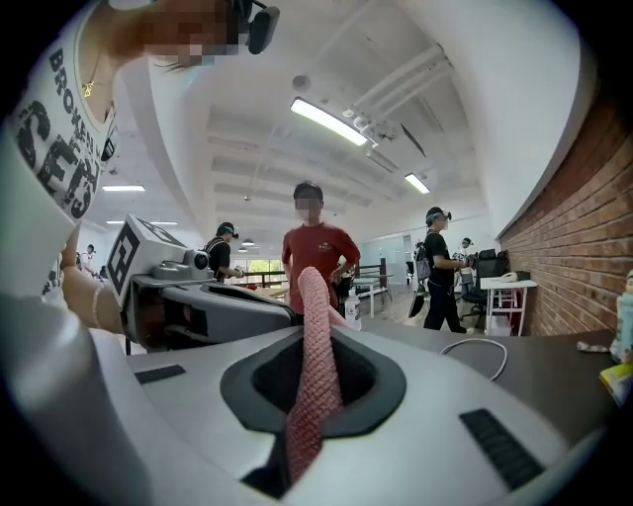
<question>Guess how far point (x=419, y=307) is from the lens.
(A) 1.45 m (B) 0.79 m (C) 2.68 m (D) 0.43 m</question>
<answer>A</answer>
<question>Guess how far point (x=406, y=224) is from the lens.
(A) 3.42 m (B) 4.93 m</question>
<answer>B</answer>
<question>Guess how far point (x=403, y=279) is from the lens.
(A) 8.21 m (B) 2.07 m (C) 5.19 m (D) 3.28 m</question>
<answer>C</answer>
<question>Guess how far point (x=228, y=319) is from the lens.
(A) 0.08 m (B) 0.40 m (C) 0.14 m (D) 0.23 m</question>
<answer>A</answer>
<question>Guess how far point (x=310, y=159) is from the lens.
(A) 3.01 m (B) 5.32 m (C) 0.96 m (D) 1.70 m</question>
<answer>A</answer>
